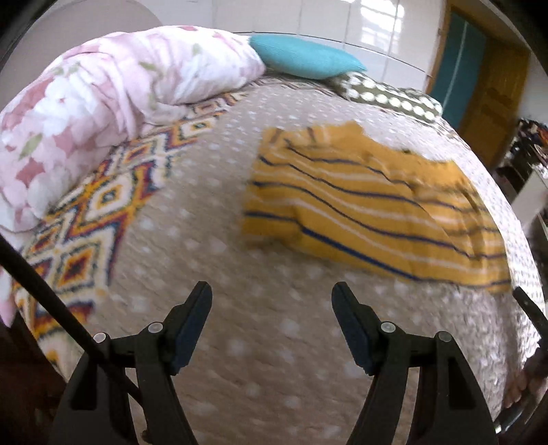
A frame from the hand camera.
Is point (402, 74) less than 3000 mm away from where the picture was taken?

Yep

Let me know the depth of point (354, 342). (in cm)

7.5 cm

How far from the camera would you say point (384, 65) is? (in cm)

132.1 cm

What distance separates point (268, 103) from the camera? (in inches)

18.3 in

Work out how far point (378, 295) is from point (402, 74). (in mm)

2244 mm

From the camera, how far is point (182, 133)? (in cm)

35.7 cm

